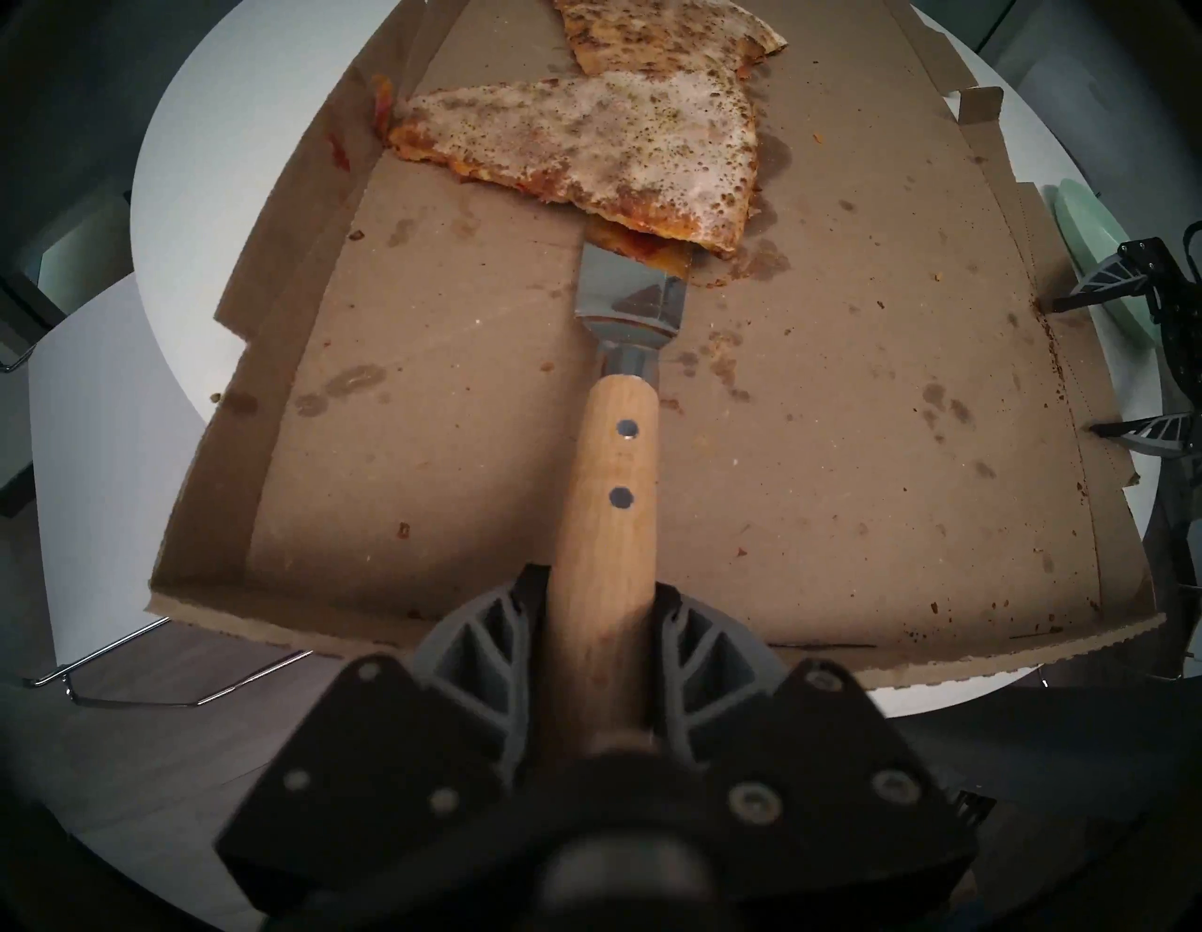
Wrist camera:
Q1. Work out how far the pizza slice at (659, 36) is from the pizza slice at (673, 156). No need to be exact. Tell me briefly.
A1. Around 14 cm.

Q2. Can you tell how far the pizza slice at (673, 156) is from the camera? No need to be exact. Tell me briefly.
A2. Approximately 19 cm.

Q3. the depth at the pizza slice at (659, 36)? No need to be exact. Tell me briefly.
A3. Roughly 25 cm.

